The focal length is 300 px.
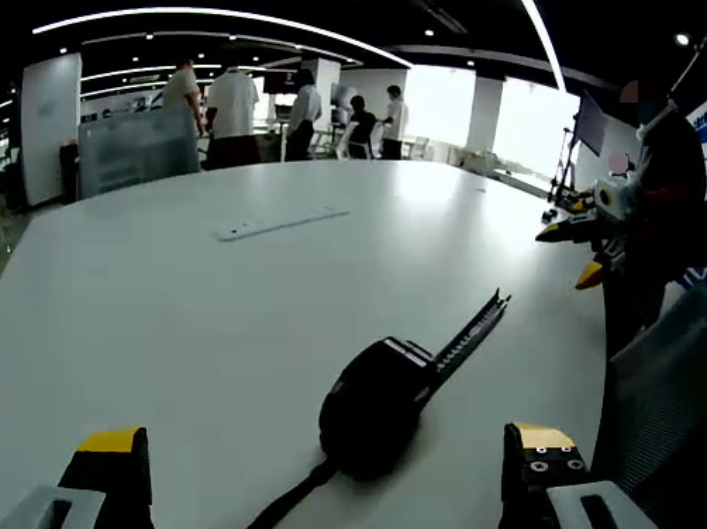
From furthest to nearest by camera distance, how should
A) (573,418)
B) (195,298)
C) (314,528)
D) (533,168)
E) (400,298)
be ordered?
(533,168), (400,298), (195,298), (573,418), (314,528)

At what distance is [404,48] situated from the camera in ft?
16.748

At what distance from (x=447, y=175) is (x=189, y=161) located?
3.520ft

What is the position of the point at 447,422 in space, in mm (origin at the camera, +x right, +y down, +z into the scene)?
(79, 131, 215)

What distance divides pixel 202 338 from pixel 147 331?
0.069 metres

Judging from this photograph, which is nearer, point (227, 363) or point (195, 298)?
point (227, 363)

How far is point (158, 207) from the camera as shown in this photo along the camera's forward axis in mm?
577

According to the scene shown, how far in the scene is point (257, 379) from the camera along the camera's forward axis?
0.770 feet

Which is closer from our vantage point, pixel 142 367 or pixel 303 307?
pixel 142 367

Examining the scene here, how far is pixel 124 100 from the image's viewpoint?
13.336ft

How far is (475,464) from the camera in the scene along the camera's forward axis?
17.9cm

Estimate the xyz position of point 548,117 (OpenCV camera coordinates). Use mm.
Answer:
(3742, -2886, 4320)

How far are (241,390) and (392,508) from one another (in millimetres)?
153

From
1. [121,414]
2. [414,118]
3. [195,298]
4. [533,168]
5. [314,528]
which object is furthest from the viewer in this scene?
[414,118]

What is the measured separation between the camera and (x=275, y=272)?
0.389 m

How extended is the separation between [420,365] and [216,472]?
6.29 inches

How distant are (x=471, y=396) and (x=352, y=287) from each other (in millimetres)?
198

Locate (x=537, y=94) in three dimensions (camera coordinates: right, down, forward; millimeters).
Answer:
(3609, -3391, 4342)

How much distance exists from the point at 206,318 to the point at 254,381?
10.5cm

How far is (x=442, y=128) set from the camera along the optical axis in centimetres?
590.0

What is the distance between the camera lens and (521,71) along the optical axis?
14.263 feet

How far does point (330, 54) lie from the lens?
17.993 feet
